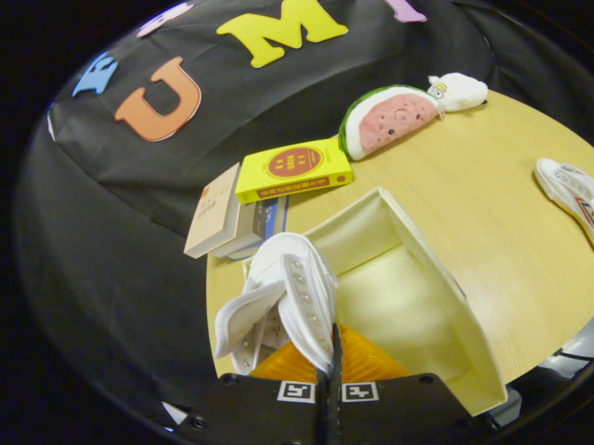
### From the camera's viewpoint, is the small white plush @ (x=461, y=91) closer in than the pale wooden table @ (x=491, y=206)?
No

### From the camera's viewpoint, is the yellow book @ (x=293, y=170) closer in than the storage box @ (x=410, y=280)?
No

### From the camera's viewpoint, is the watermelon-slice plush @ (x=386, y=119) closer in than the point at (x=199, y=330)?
Yes

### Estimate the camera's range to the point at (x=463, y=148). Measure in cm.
34.5 centimeters

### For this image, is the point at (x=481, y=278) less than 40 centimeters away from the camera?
Yes

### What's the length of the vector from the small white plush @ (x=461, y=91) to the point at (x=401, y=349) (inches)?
26.5 inches

